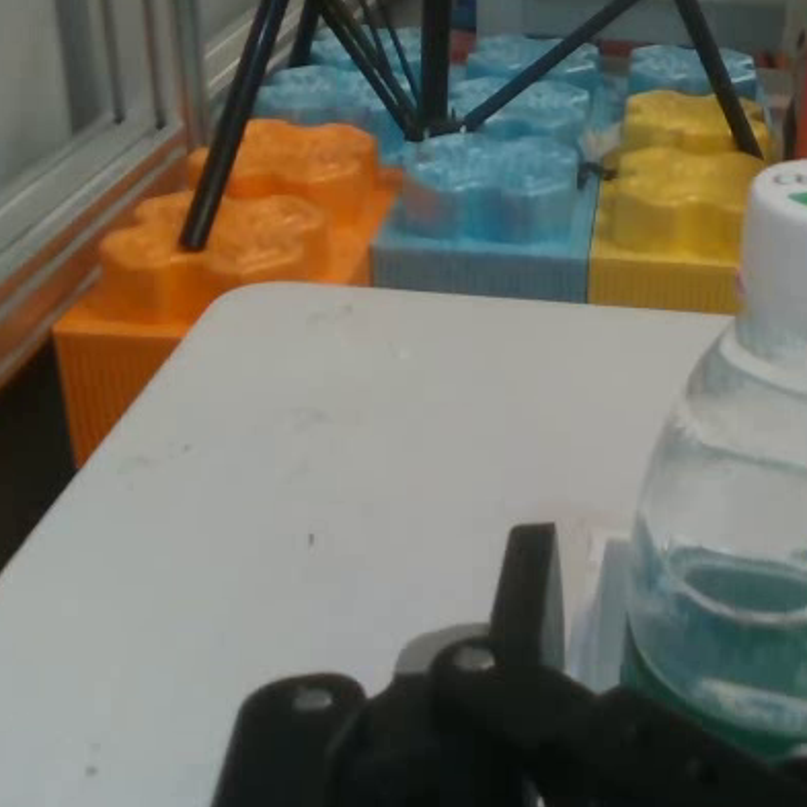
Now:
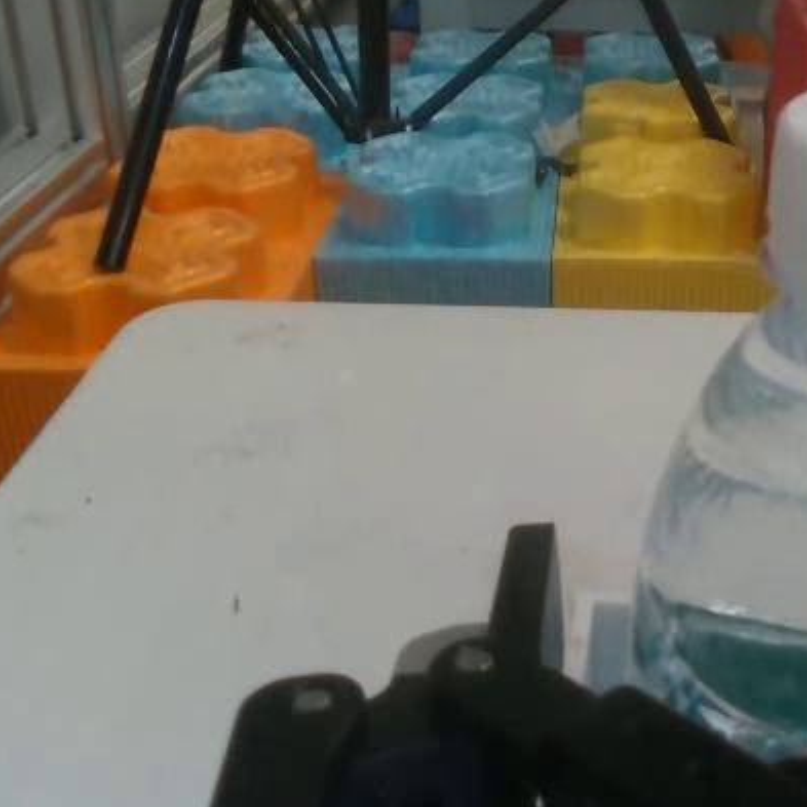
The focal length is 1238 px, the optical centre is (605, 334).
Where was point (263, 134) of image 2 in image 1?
[329, 129]
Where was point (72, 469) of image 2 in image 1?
[173, 421]
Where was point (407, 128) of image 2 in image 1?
[462, 129]
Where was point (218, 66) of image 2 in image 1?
[288, 62]
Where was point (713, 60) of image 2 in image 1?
[750, 76]
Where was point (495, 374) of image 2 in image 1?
[535, 360]
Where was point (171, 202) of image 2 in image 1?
[246, 189]
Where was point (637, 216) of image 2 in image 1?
[669, 222]
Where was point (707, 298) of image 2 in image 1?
[730, 301]
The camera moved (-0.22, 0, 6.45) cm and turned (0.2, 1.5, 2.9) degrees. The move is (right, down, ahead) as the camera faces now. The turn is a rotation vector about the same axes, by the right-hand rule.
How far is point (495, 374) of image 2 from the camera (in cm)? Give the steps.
Same point in image 1: (535, 360)
Lens distortion: small
Corrected for the turn = (535, 360) rotated by (-0.2, -1.5, -2.9) degrees = (504, 369)
Shift in x = 504 − 495 = 9 px, too small to triangulate
Depth ≈ 46.4 cm
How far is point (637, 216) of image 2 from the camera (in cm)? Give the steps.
Same point in image 1: (669, 222)
Lens distortion: small
Corrected for the turn = (669, 222) rotated by (-0.2, -1.5, -2.9) degrees = (631, 224)
Shift in y = 224 − 216 = 8 px, too small to triangulate
Depth ≈ 79.0 cm
